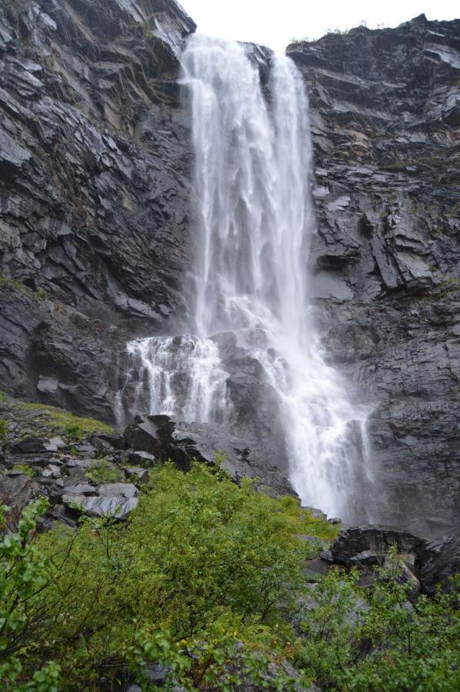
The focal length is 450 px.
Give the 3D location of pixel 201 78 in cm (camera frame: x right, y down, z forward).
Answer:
(-288, -2743, 4597)

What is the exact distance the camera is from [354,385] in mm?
28281

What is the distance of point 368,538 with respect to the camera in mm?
11273

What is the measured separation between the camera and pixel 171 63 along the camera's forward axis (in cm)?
4512

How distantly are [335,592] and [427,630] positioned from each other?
45.0 inches

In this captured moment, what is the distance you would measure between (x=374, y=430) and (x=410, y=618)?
755 inches

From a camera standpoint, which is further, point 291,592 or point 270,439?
point 270,439

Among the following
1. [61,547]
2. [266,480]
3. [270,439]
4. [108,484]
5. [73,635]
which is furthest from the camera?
[270,439]

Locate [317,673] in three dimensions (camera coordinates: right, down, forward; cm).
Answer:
(92, 346, 474)

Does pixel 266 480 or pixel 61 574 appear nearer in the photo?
pixel 61 574

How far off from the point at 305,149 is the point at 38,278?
30.2 m

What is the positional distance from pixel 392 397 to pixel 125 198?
2389cm

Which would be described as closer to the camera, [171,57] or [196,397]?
[196,397]

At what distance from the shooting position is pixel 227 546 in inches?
211

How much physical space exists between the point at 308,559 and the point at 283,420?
14387 mm

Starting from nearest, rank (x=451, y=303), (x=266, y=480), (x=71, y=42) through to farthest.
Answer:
1. (x=266, y=480)
2. (x=451, y=303)
3. (x=71, y=42)

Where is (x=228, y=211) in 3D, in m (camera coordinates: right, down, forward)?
(-0.17, -11.93, 39.81)

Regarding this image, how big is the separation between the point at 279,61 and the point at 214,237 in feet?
87.8

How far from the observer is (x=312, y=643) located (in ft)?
15.8

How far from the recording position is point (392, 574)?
222 inches

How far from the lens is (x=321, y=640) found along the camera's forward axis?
507 centimetres

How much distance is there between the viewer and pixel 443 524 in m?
20.0

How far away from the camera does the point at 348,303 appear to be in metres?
34.9
